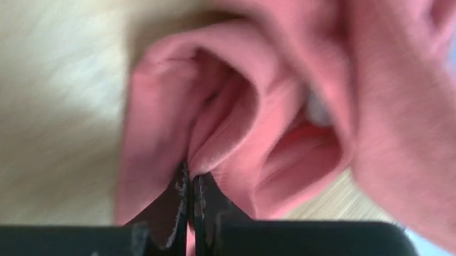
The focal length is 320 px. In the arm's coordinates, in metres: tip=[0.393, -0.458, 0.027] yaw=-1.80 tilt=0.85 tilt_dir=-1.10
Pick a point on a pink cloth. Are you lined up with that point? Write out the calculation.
Pink cloth: at (351, 13)
Where the gripper would land, going straight down: (188, 167)
Gap right in the image ≈ 0.069 m
Gap up in the image ≈ 0.069 m
Image right, in the arm's axes = (cos(yaw), sin(yaw)) = (cos(-1.80), sin(-1.80)) = (-0.227, -0.974)
Image up, in the arm's axes = (-sin(yaw), cos(yaw)) = (0.974, -0.227)
Move = gap right * image right + gap up * image up = 0.069 * (-0.227, -0.974) + 0.069 * (0.974, -0.227) = (0.052, -0.083) m
Target = tip + move = (0.393, -0.458) + (0.052, -0.083) = (0.445, -0.541) m
Length of the move = sqrt(0.052^2 + (-0.083)^2) = 0.098 m
Lined up (within 0.02 m)? 0.098 >= 0.02, so no
